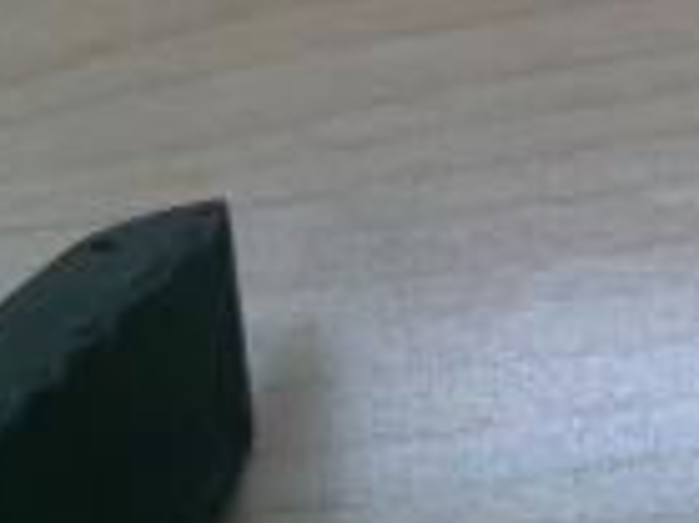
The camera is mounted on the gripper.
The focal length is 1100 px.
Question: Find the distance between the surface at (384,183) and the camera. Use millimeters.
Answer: 127 mm.

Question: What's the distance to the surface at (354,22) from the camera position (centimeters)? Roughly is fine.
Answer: 14 cm.

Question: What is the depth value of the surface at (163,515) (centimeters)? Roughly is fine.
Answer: 9 cm.

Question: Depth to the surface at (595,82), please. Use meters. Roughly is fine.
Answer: 0.13 m.

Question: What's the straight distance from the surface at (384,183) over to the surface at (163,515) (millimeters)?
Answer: 52 mm.

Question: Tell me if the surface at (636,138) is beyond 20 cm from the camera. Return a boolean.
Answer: False

